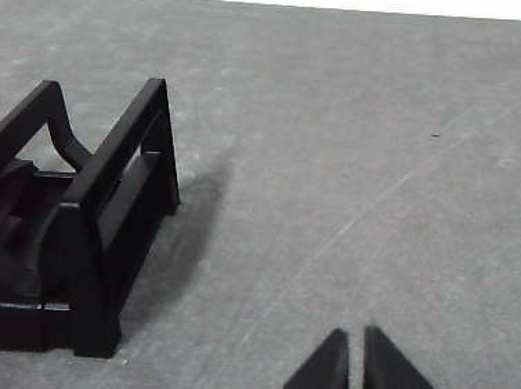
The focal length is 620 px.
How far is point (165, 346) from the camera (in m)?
0.273
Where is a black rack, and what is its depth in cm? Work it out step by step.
Pixel: (21, 255)
Edge pixels: (36, 350), (40, 85)
Size in pixels = √((40 - 36)² + (350 - 85)²) = 265 px
Physical size ≈ 12.7 cm
Distance from the camera = focal length × physical size / size in pixels = 620 × 12.7 / 265 = 29.7 cm
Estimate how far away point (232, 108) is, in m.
0.470
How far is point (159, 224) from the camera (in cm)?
34.2
